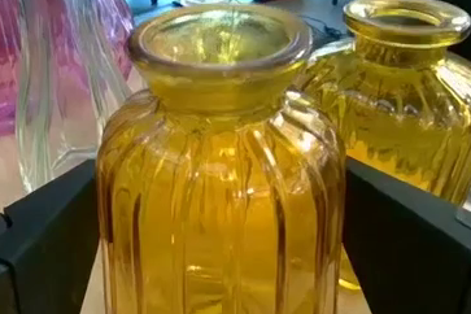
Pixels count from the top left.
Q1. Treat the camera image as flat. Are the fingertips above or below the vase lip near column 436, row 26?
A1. below

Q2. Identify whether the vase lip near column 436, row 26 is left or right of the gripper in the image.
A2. right

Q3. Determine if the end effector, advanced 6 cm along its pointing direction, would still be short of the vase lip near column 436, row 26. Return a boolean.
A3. false

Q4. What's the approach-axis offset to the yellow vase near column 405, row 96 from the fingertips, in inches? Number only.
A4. 1

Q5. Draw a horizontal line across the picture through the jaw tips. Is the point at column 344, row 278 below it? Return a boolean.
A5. true

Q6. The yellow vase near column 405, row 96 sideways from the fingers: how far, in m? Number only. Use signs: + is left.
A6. -0.06

